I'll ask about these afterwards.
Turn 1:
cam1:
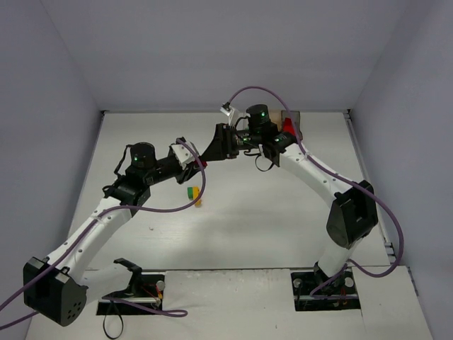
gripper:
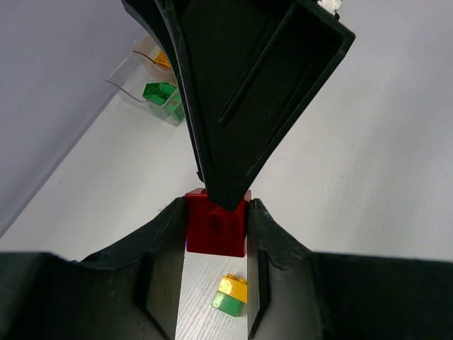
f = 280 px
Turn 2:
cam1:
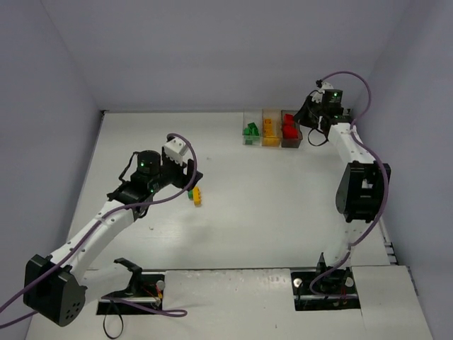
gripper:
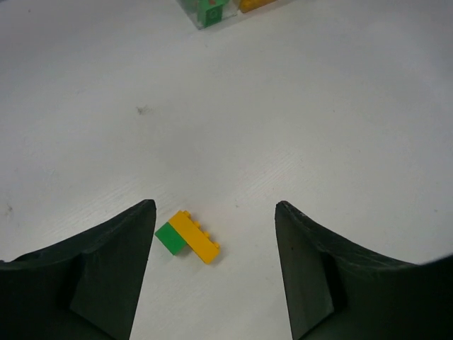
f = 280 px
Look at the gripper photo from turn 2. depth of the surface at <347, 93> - 42 cm
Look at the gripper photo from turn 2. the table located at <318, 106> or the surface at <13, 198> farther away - the table located at <318, 106>
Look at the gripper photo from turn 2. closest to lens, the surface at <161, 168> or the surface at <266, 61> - the surface at <161, 168>
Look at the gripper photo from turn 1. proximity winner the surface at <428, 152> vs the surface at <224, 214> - the surface at <224, 214>
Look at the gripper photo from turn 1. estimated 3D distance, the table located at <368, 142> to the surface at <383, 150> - 2 cm
